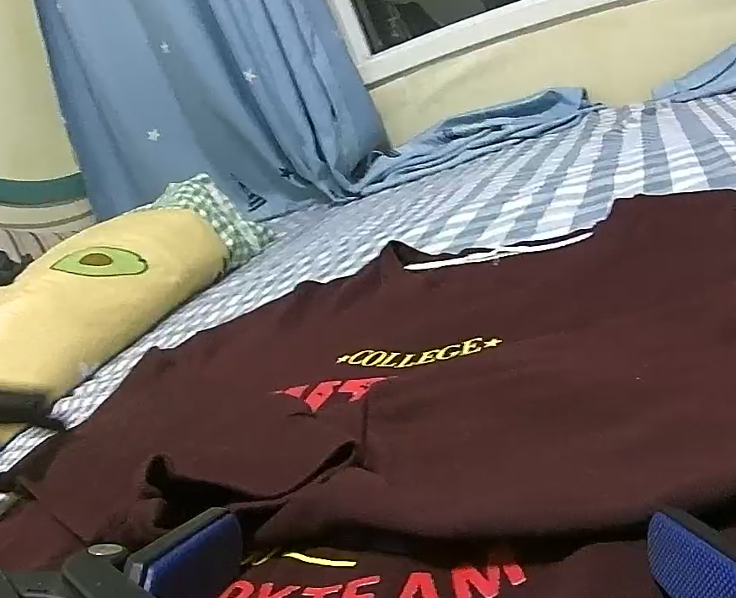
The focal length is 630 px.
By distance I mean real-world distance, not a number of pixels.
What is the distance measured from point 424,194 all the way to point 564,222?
1.732ft

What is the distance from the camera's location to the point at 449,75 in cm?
139.2

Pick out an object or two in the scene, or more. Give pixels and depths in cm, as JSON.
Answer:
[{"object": "maroon T-shirt", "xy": [690, 353], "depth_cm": 20.7}]

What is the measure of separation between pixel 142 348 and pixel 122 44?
3.967ft

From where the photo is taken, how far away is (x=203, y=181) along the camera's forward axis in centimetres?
115.8

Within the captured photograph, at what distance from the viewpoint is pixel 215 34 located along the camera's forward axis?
144.2cm

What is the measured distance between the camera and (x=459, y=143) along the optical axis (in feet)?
4.234

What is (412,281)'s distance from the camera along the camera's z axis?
48.8 centimetres

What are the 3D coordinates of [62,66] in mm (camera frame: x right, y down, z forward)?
(-936, -715, 1659)

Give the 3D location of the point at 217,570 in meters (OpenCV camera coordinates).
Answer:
(-0.031, 0.053, 0.115)

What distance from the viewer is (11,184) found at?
153.4 centimetres

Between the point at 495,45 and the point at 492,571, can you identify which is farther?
the point at 495,45

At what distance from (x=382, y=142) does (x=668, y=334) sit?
4.227 feet

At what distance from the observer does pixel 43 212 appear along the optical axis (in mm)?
1605

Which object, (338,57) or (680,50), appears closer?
(680,50)

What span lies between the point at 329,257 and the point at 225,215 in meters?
0.400

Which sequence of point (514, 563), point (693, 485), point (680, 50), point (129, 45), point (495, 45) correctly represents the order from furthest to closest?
point (129, 45) → point (495, 45) → point (680, 50) → point (514, 563) → point (693, 485)

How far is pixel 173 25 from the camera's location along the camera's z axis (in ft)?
4.794
